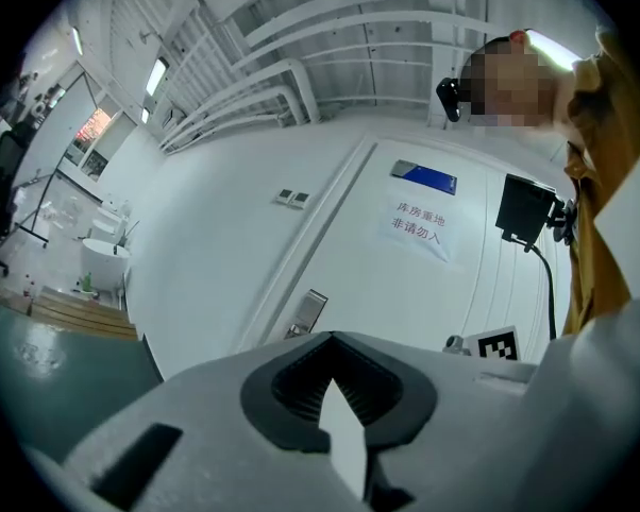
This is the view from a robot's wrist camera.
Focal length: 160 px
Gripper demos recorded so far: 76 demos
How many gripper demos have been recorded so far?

76 demos

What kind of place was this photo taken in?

It was taken indoors, in a white-walled room with exposed pipes along the ceiling.

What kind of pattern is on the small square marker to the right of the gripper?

It has a black and white blocky pattern, like a printed tag.

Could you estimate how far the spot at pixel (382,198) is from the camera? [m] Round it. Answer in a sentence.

It's 0.61 metres away.

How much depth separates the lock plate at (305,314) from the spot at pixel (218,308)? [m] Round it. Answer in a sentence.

That's about 0.15 metres.

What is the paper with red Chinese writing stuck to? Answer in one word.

Door

